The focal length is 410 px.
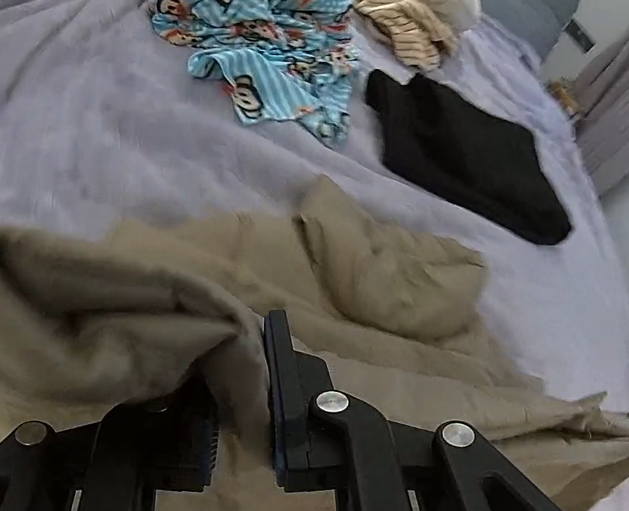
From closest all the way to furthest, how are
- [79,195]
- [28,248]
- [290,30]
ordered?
1. [28,248]
2. [79,195]
3. [290,30]

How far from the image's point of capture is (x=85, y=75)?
1.318 ft

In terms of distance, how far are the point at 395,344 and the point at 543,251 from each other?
1.658ft

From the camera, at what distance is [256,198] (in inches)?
16.78

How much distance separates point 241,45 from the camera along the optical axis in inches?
20.26

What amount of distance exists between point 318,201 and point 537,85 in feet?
3.819

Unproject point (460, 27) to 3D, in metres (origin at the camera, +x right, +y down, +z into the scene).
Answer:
(0.379, -0.532, 0.840)

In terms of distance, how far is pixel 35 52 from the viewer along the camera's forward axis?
363 millimetres

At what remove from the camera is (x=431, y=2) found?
30.21 inches

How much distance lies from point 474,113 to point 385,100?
0.209 m

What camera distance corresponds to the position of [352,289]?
39.2 cm

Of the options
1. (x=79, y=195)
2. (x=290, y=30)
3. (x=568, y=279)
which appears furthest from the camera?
(x=568, y=279)

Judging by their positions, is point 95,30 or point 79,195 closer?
point 79,195

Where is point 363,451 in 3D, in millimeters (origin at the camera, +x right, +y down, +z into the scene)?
(10, 36, 70)

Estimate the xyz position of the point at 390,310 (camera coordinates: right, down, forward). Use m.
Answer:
(0.078, 0.055, 0.408)

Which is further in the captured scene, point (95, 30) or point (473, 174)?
point (473, 174)

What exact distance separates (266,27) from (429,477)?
598mm

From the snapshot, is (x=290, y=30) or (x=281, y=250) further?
(x=290, y=30)

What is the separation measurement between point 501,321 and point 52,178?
23.24 inches

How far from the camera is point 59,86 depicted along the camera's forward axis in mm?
376

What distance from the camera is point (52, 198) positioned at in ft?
1.043

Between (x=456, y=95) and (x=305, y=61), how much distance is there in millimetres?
274

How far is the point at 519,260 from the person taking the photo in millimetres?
651
